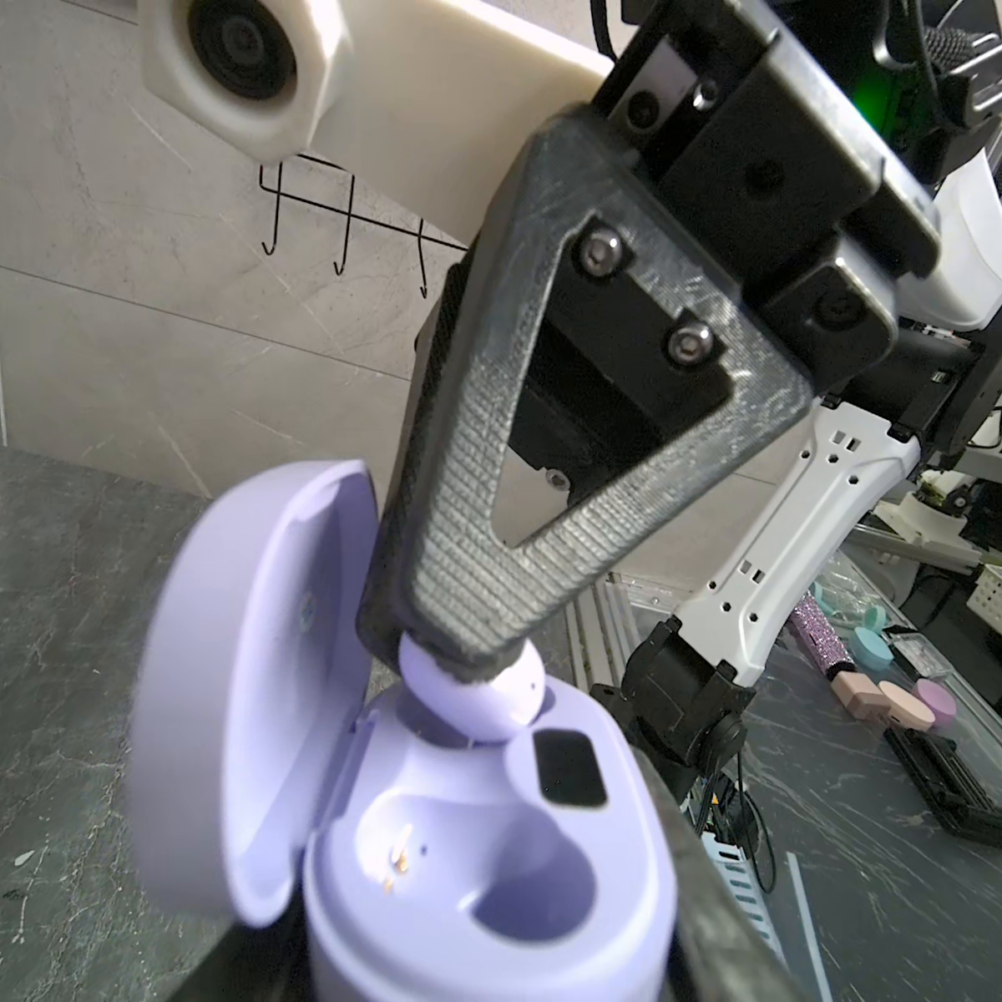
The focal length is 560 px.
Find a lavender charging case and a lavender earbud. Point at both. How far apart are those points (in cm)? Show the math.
Lavender charging case: at (474, 875), depth ≈ 6.3 cm
Lavender earbud: at (474, 698), depth ≈ 7.5 cm
Gap in the image plane ≈ 1.4 cm
Depth gap = 7.5 - 6.3 = 1.2 cm
Straight-line distance = √(gap in the image plane² + depth gap²) = √(1.4² + 1.2²) = 1.8 cm
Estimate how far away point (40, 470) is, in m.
0.629
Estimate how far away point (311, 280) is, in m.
0.623
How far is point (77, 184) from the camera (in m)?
0.589
